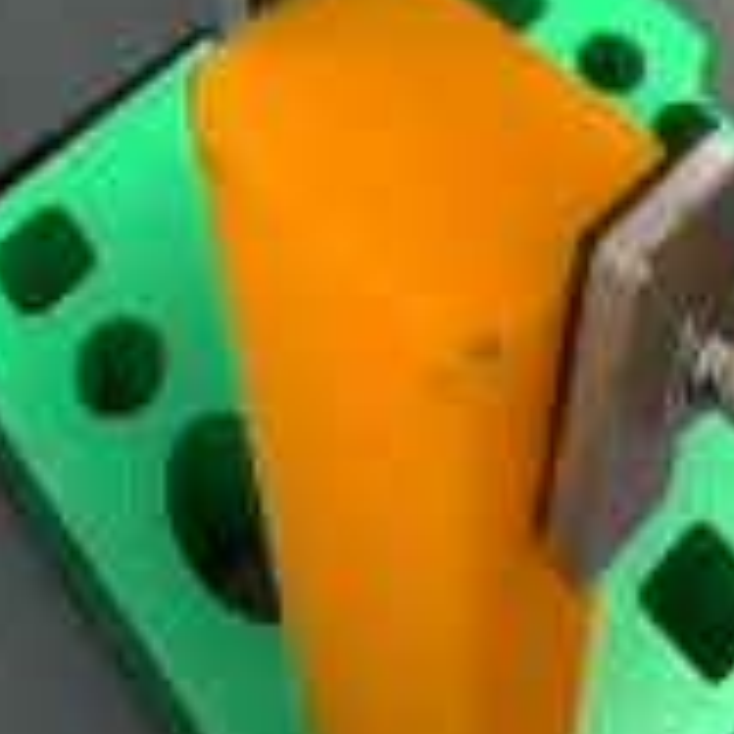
> Please determine how far apart the surface at (10, 401) and the surface at (99, 140) are.
7.6 cm
> how far away is the surface at (504, 72) from the camera in this shot
12.5 cm
> Measure the surface at (435, 17) to the surface at (689, 360), straight line.
4.4 cm
> How far away does the surface at (689, 360) sit from the point where this was shot?
11.2 cm
> When you look at this photo, can you tell me which of the two, the surface at (10, 401) or the surface at (538, 10), is positioned farther away from the camera that took it?
The surface at (538, 10)
